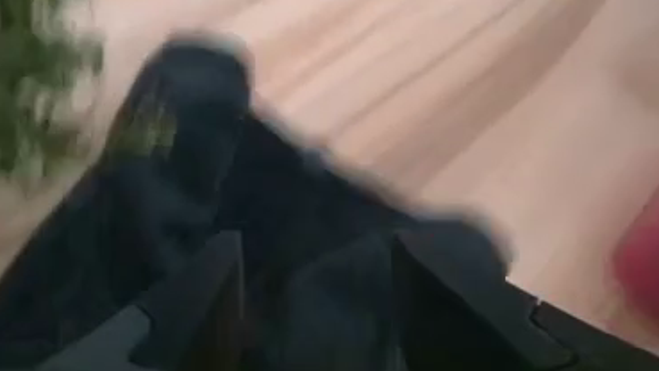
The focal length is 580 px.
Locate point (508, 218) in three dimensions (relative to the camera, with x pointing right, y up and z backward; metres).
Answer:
(0.093, -0.017, -0.317)

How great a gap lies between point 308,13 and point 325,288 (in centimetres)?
18.8

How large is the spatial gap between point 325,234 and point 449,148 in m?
0.101

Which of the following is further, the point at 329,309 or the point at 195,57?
the point at 195,57

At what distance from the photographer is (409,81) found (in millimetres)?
344

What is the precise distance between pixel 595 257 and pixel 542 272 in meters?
0.037

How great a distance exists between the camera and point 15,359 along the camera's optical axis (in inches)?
8.06

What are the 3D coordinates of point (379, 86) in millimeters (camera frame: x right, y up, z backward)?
(28, 57, -335)

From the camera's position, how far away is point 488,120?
1.141 feet

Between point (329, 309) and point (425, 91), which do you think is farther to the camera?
point (425, 91)

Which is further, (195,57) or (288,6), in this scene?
(288,6)

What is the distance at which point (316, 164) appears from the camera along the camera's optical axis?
28.6 cm

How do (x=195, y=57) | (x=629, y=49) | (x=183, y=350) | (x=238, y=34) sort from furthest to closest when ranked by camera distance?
(x=629, y=49) → (x=238, y=34) → (x=195, y=57) → (x=183, y=350)

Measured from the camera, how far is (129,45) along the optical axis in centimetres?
29.4

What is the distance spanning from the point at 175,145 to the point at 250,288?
0.069 m

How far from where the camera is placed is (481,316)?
7.3 centimetres

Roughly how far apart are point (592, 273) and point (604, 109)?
0.401 feet

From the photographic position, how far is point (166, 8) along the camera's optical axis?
1.034 feet

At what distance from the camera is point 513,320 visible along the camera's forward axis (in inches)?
2.86

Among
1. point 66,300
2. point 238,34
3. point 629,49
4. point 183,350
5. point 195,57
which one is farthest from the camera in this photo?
point 629,49

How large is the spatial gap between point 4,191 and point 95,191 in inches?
1.56

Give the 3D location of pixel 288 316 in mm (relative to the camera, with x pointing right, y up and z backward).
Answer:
(-16, -50, -222)

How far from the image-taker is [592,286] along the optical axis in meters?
0.312
